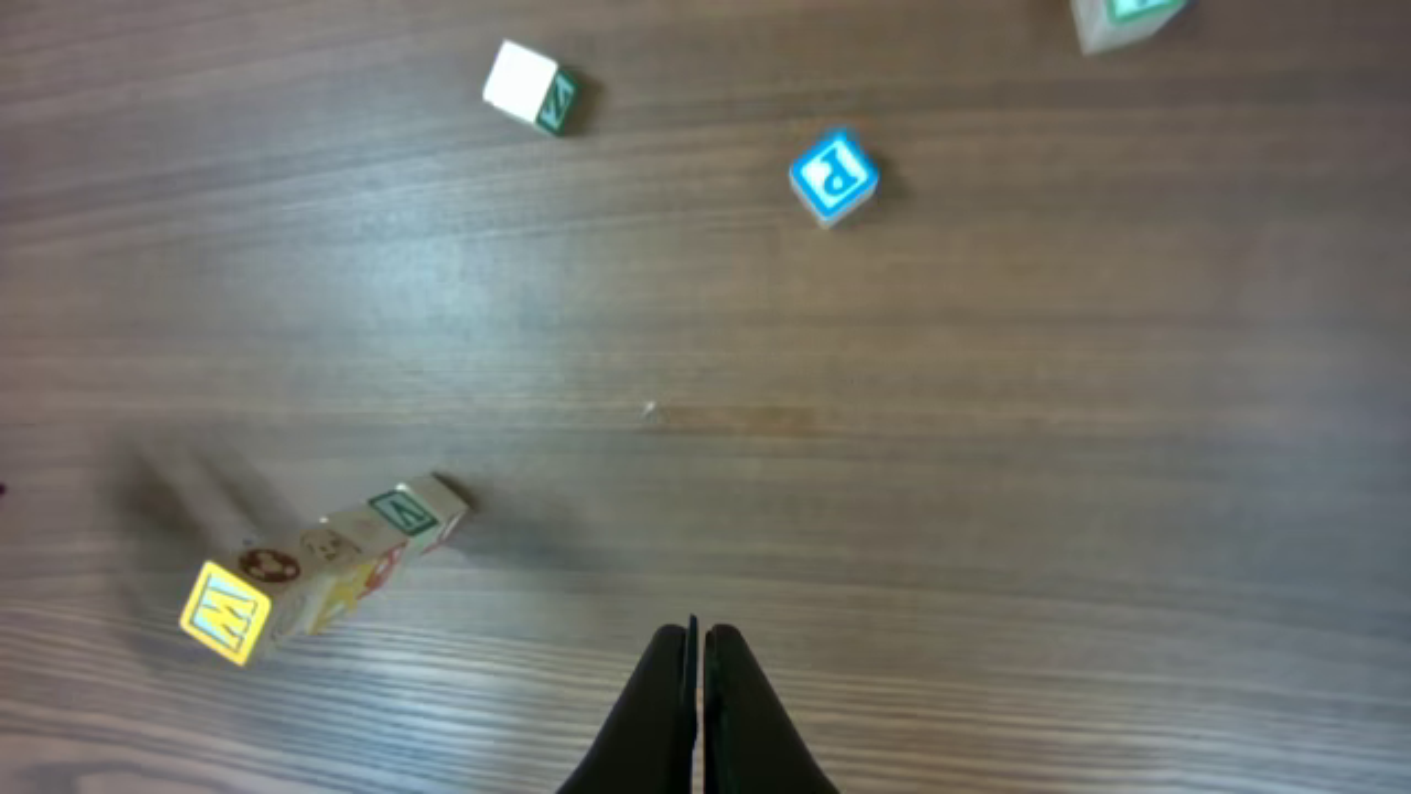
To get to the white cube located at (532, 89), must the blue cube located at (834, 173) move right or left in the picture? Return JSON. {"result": "left"}
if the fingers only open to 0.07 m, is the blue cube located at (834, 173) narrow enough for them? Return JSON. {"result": true}
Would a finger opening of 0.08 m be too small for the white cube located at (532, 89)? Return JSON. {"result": false}
